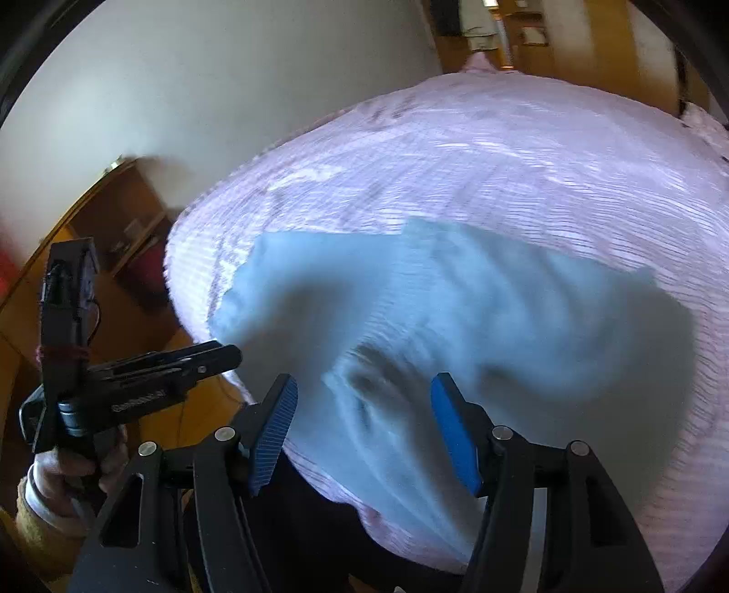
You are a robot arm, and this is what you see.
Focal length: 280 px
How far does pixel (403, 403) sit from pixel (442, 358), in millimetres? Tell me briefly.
32 millimetres

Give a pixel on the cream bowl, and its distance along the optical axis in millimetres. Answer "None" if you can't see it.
None

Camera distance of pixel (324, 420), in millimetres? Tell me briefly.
Maybe 158 millimetres.

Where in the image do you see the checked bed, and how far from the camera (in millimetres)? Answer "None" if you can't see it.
(501, 159), 271 millimetres

